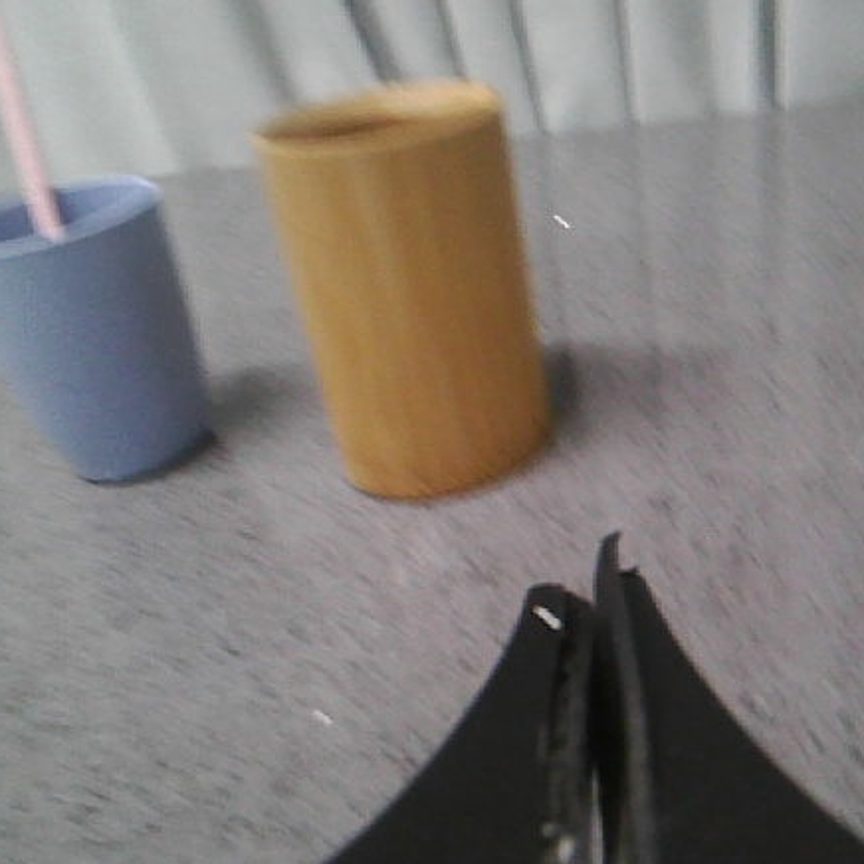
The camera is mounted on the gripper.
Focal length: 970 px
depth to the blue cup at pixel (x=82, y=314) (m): 0.345
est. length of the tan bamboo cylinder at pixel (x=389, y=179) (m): 0.145
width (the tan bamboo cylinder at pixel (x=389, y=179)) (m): 0.075
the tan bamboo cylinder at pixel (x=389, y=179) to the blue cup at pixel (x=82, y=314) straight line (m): 0.136
